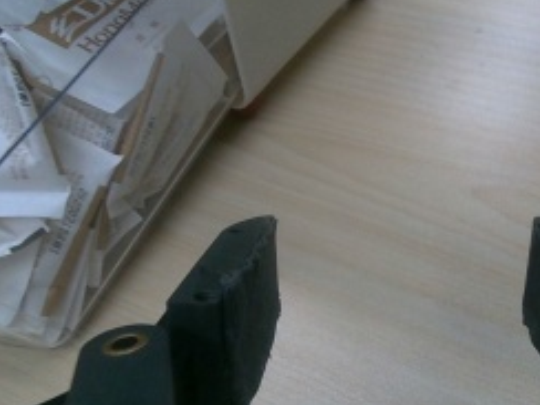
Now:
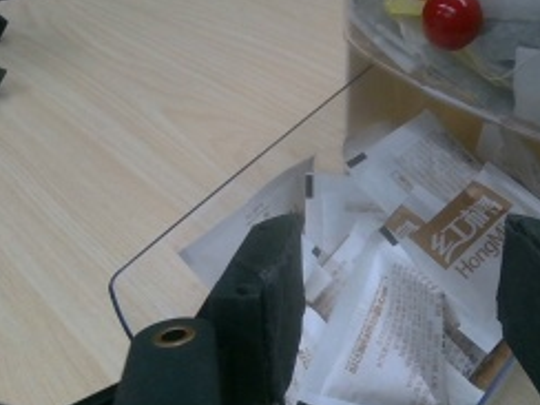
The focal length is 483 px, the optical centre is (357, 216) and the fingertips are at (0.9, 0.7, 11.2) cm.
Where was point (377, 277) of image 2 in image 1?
out of view
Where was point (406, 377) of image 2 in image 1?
[6, 148]
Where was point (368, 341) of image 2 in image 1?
out of view
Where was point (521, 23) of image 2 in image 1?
out of view
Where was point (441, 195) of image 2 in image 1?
out of view
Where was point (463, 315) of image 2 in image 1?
[87, 86]
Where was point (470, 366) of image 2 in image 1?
[105, 136]
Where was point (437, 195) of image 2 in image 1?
out of view
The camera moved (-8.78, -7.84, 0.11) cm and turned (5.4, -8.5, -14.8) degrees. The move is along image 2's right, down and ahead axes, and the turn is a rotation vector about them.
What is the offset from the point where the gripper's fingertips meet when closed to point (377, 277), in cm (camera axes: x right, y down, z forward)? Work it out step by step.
In image 1: out of view, so can't triangulate
Estimated depth ≈ 16.9 cm
Right of the camera = (x - centre x) × depth / focal length = (377 - 357) × 16.9 / 483 = 0.7 cm
Down from the camera = (y - centre y) × depth / focal length = (277 - 216) × 16.9 / 483 = 2.1 cm
From the fingertips = (right, down, depth) - fingertips = (0.7, 2.1, 16.9) - (0.9, 0.7, 11.2) = (-0.2, 1.4, 5.7) cm
Is that point where the fingertips would close? no
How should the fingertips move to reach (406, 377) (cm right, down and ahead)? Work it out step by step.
In image 1: (6, 148)
Lens distortion: small
Corrected for the turn = (6, 148) rotated by (-5.4, 8.5, 14.8) degrees = (129, 127)
Parallax in x = 129 - 406 = -277 px
Pixels from centre = 129 - 357 = -228 px
Depth = (focal length × move right - pixels from centre × move ahead) / parallax = (483 × (-8.78) - (-228) × 0.11) / (-277) = (-4240.74 - (-25.08)) / (-277) = -4215.66 / (-277) = 15.2 cm
Right of the camera = (x - centre x) × depth / focal length = (406 - 357) × 15.2 / 483 = 1.5 cm
Down from the camera = (y - centre y) × depth / focal length = (377 - 216) × 15.2 / 483 = 5.1 cm
From the fingertips = (right, down, depth) - fingertips = (1.5, 5.1, 15.2) - (0.9, 0.7, 11.2) = (0.6, 4.4, 4.0) cm
Is that point where the fingertips would close? no
